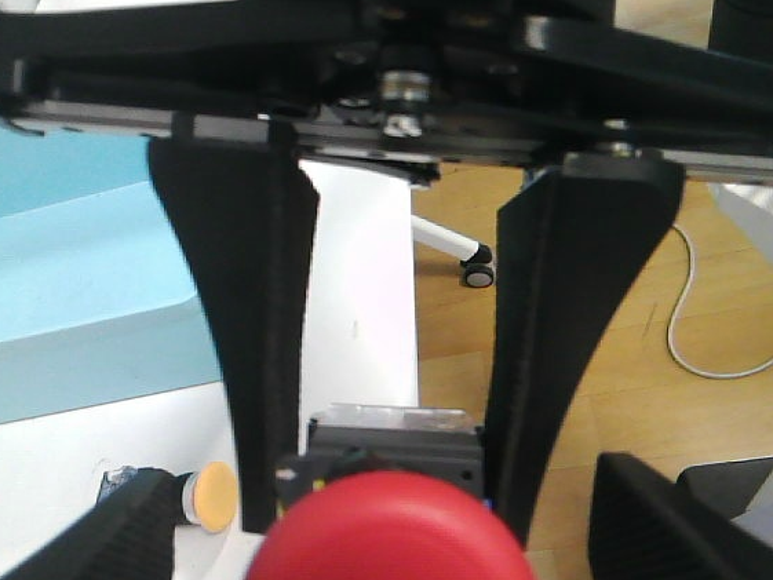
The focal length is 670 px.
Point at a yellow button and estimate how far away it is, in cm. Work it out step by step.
Location: (214, 496)
Opposite edges: (214, 462), (214, 531)
Apparent size = 531 − 462 = 69 px
Actual size ≈ 3.8 cm
Distance = focal length × actual size ÷ apparent size = 670 × 3.8 ÷ 69 = 36.9 cm
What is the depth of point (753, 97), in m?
0.104
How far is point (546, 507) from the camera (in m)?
1.165
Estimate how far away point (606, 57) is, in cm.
9.7
